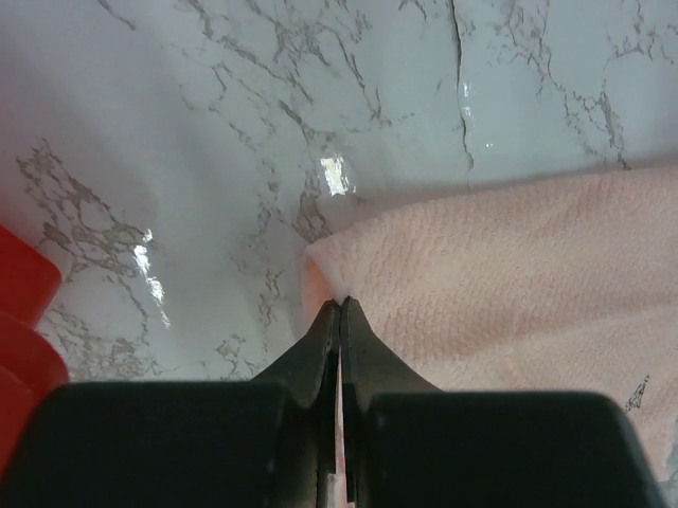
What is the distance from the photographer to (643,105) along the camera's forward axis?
0.198 metres

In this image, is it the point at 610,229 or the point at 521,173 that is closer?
the point at 521,173

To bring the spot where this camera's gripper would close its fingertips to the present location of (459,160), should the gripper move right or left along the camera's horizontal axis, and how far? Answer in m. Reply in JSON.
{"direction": "right", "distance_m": 0.051}

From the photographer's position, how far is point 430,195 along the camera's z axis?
0.179 m

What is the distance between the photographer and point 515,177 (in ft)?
0.621

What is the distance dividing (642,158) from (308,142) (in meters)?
0.174

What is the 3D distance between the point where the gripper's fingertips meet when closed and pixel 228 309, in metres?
0.050

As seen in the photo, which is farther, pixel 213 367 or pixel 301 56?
pixel 213 367

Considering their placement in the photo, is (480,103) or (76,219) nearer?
(76,219)

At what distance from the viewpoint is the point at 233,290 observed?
167mm

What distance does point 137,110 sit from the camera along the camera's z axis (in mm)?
135

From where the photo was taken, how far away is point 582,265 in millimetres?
214

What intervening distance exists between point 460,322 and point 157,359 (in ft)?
0.446

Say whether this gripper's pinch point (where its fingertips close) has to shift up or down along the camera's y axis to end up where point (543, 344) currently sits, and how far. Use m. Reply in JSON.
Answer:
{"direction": "down", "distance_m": 0.029}

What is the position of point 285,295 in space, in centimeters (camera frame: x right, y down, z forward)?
(-2.5, 1.7, 17.5)

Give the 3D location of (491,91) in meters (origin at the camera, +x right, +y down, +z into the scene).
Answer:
(0.061, -0.068, 0.171)

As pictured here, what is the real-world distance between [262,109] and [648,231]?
0.684 ft

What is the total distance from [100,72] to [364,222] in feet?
0.346

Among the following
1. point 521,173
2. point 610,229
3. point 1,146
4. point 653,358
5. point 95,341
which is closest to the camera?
point 1,146

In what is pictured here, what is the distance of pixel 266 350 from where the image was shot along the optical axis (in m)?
0.181

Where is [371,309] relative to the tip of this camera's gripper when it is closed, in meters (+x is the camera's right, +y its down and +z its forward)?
(0.013, 0.005, 0.031)

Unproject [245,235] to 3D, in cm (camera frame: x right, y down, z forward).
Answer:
(-3.8, -0.8, 16.0)

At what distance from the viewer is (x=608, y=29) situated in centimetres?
17.8

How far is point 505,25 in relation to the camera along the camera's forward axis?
0.537 ft

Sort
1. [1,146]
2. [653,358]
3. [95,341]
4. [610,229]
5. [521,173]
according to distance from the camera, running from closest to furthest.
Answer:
[1,146] → [95,341] → [521,173] → [610,229] → [653,358]

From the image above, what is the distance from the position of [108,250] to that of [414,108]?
126mm

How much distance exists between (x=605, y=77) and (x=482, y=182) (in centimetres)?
7.4
